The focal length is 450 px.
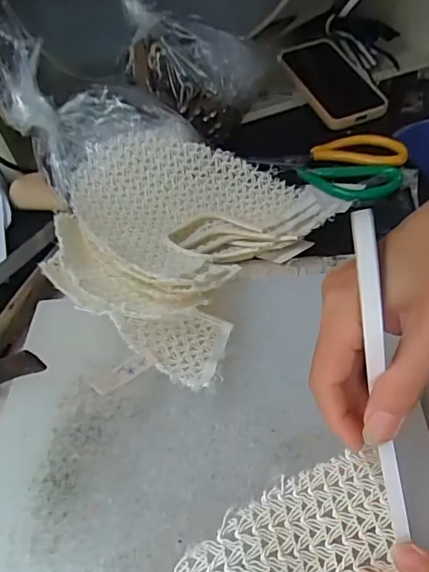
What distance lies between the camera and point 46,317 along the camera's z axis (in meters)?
0.350

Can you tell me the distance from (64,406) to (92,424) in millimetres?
25

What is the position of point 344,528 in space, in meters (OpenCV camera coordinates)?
(0.064, 0.121, 0.193)

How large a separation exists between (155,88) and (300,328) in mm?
349

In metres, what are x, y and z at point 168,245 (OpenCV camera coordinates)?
(-0.034, -0.022, 0.375)

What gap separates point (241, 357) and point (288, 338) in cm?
3.4

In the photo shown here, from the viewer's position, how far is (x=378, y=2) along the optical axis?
0.672m

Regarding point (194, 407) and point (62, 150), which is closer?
point (194, 407)

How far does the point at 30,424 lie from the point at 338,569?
202 millimetres

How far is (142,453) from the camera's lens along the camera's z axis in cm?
24.7

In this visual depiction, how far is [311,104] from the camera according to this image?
63.4 centimetres

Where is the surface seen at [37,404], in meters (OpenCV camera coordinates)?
(-0.112, 0.081, 0.286)

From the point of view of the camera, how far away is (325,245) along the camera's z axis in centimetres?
41.8

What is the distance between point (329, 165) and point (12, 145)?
1.112ft

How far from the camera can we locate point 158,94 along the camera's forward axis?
21.29 inches

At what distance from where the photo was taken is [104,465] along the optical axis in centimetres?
24.5

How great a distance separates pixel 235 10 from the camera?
740 mm

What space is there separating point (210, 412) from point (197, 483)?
46mm

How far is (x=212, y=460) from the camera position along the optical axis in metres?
0.236
